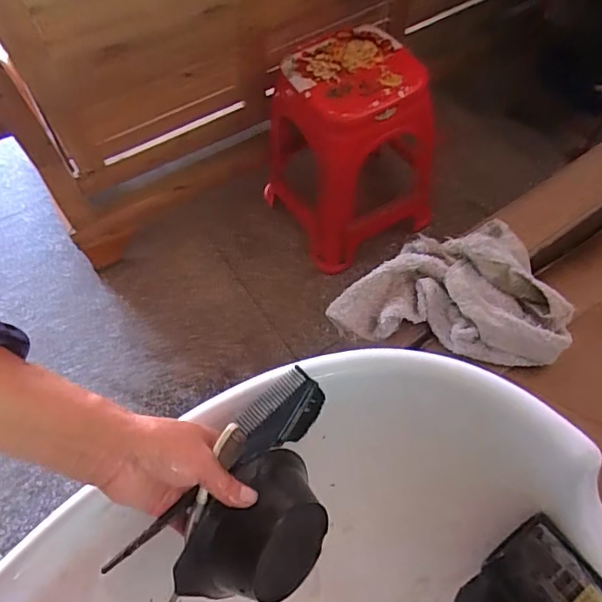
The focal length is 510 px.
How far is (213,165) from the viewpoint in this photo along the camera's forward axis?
55.95 inches

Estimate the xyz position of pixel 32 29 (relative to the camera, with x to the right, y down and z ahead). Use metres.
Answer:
(-0.446, -0.452, 0.850)

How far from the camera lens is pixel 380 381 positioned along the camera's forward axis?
0.45 m

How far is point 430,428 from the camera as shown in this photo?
468mm

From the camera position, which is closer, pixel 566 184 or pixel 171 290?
pixel 566 184

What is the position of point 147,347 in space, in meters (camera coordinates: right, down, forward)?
(-0.397, 0.121, 1.321)

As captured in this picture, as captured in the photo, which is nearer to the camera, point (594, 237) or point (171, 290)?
point (594, 237)

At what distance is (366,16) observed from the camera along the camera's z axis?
52.39 inches

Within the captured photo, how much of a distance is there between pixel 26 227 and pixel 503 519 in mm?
1526

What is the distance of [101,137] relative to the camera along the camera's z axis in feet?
3.78

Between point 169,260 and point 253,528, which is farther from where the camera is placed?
point 169,260

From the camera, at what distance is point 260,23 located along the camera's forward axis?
1149 millimetres

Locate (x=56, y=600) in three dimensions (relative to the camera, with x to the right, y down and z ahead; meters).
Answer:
(-0.192, 0.236, 0.402)

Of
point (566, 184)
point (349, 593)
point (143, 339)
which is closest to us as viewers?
point (349, 593)

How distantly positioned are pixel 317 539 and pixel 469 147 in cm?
131.9

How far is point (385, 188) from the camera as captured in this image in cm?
163.2

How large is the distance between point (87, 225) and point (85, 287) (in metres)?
0.20

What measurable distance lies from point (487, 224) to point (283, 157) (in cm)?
96.5

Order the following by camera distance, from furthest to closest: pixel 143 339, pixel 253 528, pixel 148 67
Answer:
1. pixel 143 339
2. pixel 148 67
3. pixel 253 528

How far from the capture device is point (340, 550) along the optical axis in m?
0.53

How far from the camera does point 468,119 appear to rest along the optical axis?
165.4 cm

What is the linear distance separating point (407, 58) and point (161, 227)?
29.82 inches

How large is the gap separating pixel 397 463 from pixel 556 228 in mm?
353
